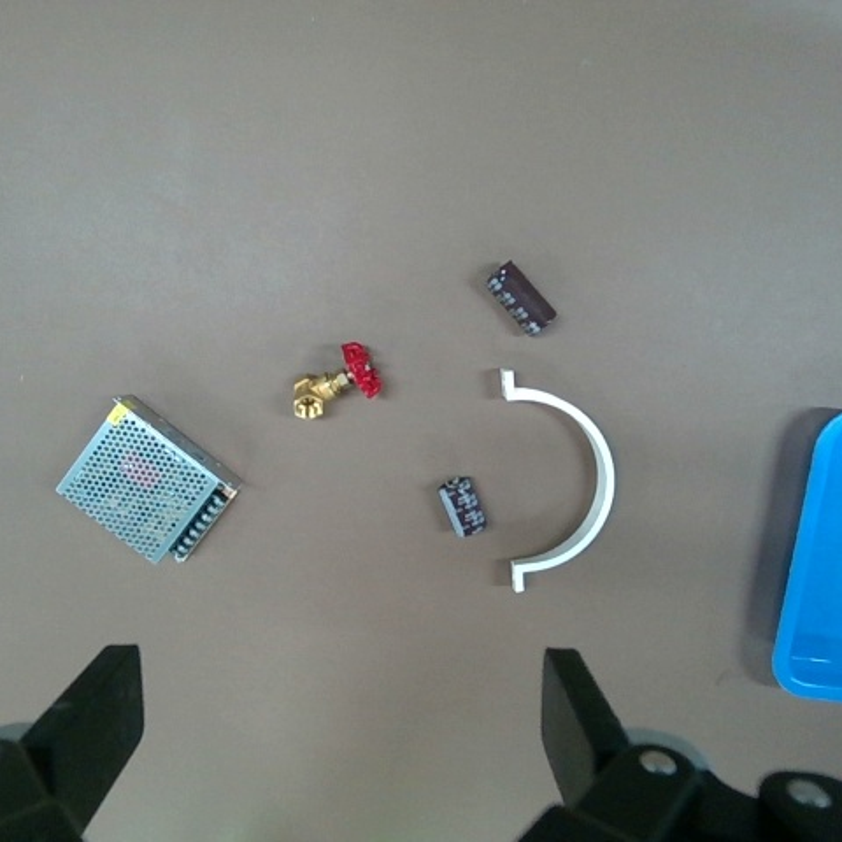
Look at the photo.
Input: Going 90 cm along the direction the fingers point: short of the capacitors located at (463,507) still? True or false?
Output: False
Input: Operator check: the capacitors located at (463,507) left or right of TCP?
Output: right
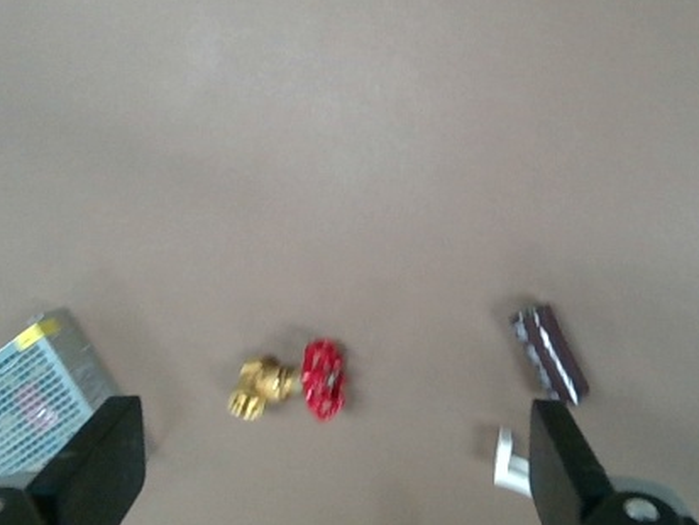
Input: Going 40 cm along the direction the fingers point: short of the red valve located at (325,376) still? True or false?
Output: False
Input: Operator check: the red valve located at (325,376) left or right of TCP?
Output: left
